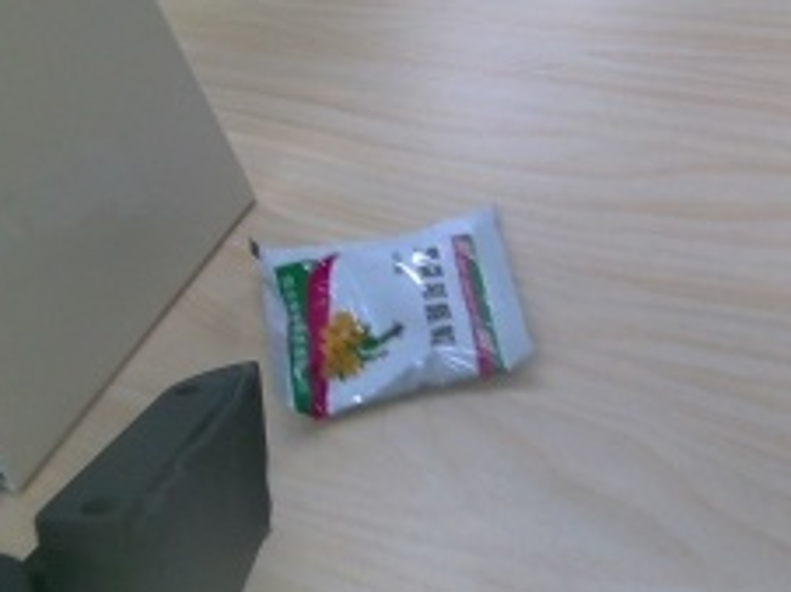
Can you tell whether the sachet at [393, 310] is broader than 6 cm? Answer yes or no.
Yes.
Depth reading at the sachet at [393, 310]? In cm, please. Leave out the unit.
22.5
